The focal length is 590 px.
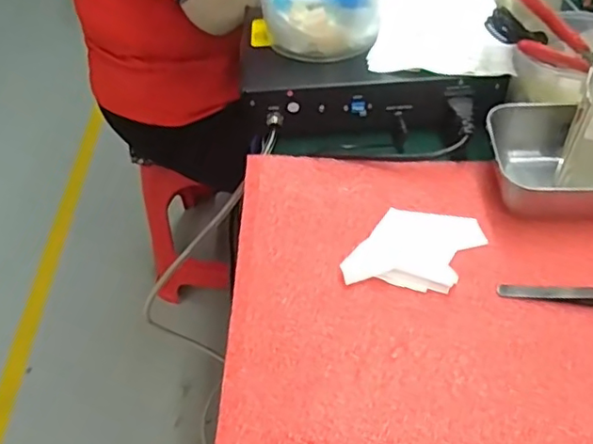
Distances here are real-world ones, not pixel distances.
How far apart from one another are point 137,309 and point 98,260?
0.15m

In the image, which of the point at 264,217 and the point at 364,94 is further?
the point at 364,94

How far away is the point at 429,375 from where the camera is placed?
379 millimetres

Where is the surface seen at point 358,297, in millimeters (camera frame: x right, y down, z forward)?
(44, 54, 421)

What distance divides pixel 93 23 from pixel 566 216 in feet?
2.27

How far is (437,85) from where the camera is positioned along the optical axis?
518mm

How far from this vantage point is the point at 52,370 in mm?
1230

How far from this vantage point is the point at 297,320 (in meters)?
0.41

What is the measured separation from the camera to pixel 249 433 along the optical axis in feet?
1.19

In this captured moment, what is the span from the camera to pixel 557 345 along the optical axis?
38.4 cm

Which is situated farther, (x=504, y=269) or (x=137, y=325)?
(x=137, y=325)

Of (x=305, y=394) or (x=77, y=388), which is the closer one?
(x=305, y=394)

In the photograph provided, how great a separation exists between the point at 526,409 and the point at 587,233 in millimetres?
164

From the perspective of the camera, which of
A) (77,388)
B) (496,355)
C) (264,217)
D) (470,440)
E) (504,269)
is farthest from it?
(77,388)

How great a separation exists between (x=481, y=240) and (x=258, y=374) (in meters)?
0.20

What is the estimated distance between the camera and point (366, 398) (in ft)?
1.22

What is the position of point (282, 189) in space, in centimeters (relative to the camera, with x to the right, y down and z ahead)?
(-1.1, -2.7, 48.9)

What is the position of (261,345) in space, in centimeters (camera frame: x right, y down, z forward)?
(-2.3, 8.3, 40.0)

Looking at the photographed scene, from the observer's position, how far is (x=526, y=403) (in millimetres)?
360

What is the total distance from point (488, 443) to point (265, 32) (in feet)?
1.34

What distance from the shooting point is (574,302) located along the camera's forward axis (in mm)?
408

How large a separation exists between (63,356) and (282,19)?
0.97m

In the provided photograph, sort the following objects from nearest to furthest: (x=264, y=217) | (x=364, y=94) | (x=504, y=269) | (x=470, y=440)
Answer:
(x=470, y=440) → (x=504, y=269) → (x=264, y=217) → (x=364, y=94)
